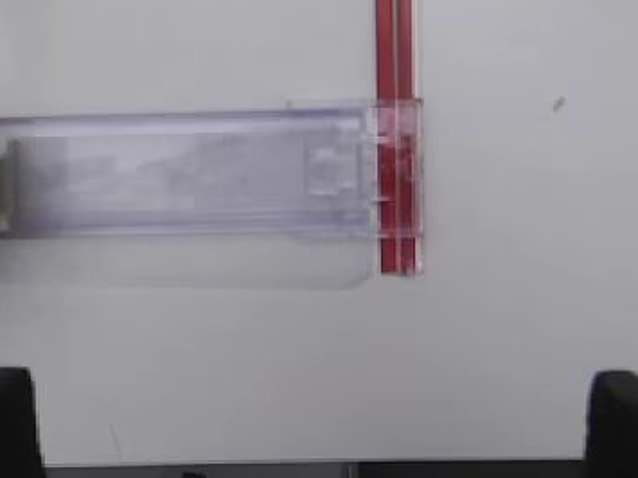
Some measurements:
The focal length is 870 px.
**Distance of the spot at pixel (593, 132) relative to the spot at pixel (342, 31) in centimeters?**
Estimated: 7.4 cm.

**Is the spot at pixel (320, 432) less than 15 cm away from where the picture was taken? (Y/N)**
N

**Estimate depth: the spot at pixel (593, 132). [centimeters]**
Maybe 24.0 cm.

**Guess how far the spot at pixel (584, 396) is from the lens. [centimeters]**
Close to 25.7 cm.

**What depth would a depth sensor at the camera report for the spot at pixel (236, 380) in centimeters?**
About 25.8 cm.

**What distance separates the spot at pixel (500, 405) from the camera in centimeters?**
The spot at pixel (500, 405) sits about 25.8 cm away.

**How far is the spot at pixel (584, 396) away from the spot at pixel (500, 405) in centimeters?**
It's about 2.4 cm.

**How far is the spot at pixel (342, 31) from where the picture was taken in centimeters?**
23.5 cm from the camera.

